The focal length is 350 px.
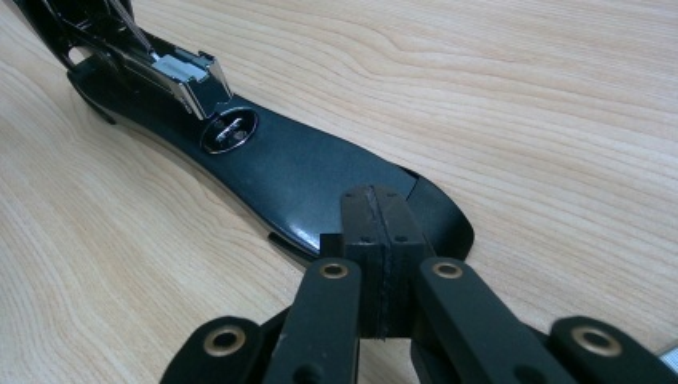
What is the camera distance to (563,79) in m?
0.16

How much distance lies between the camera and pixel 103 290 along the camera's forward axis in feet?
0.44

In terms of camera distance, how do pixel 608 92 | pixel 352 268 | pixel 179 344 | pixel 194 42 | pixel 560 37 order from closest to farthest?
pixel 352 268 → pixel 179 344 → pixel 608 92 → pixel 560 37 → pixel 194 42

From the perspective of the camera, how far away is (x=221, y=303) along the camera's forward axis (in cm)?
12.4

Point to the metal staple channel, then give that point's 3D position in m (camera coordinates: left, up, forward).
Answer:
[187, 76], at (0.058, 0.045, 0.133)

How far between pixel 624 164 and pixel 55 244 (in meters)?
0.24

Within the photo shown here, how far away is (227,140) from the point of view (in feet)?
0.48

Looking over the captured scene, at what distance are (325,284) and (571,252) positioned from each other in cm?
9.4

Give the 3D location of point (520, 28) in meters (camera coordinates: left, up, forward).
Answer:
(-0.100, 0.090, 0.188)

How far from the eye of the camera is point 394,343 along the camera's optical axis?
0.336 feet

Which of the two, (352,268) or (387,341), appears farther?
(387,341)

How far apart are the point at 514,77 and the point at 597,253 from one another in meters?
0.09

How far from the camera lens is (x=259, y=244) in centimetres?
13.5

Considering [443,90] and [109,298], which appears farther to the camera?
[443,90]

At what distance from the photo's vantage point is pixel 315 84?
0.614 feet

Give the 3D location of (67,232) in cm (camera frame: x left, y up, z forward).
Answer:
(12.0, -1.8, 15.4)

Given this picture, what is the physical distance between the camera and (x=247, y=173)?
5.40 inches

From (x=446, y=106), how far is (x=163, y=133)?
0.429 feet
